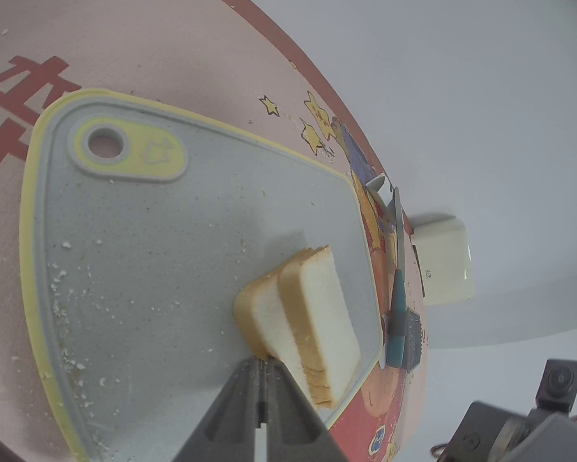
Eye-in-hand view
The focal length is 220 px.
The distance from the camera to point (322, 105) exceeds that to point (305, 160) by 0.092m.
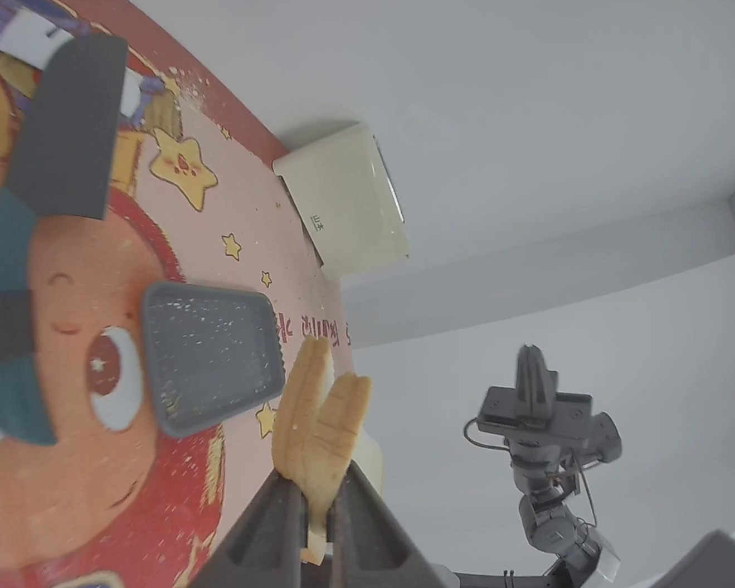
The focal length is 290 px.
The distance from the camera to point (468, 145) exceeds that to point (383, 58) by 0.171m.
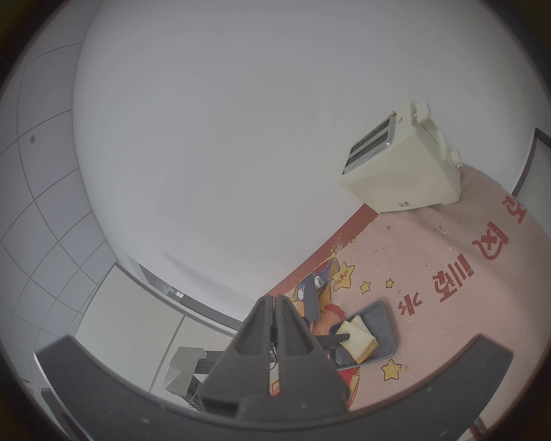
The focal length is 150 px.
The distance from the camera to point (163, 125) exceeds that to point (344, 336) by 0.184m.
